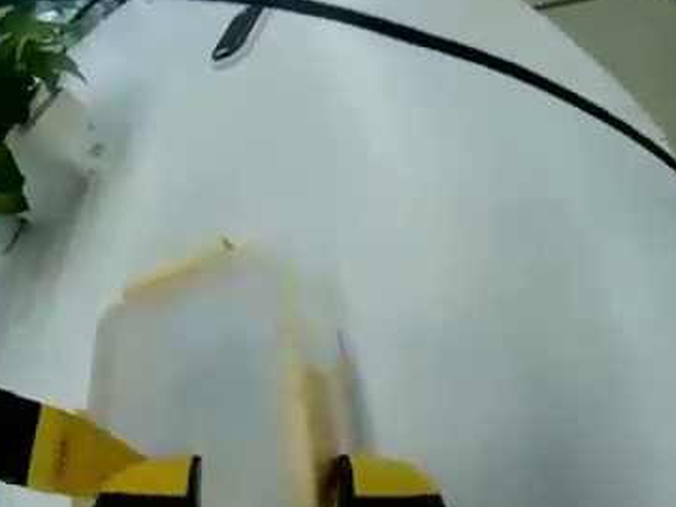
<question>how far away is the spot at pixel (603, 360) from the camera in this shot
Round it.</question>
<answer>14 cm</answer>
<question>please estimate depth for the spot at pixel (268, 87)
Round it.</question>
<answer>34 cm</answer>
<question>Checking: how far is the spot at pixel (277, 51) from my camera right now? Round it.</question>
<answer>37 cm</answer>
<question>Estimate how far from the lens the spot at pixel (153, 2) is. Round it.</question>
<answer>87 cm</answer>
